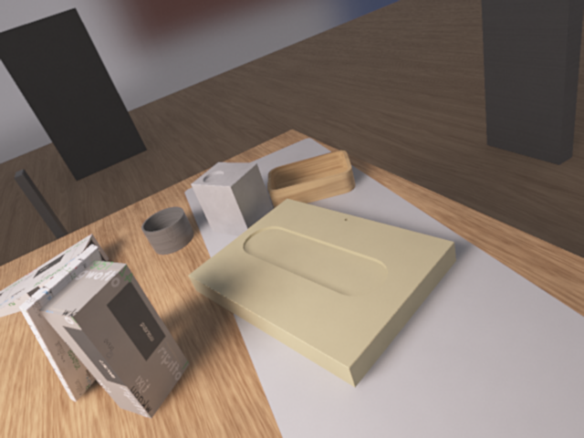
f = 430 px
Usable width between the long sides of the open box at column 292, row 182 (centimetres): 6.2
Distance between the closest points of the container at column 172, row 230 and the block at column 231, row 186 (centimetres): 2.6
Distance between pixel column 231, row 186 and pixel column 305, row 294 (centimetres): 16.4
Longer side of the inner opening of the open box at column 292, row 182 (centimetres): 10.0
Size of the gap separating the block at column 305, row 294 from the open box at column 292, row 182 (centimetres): 1.4
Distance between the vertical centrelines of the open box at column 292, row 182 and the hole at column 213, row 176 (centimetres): 11.5
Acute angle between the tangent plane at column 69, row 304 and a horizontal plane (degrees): 0
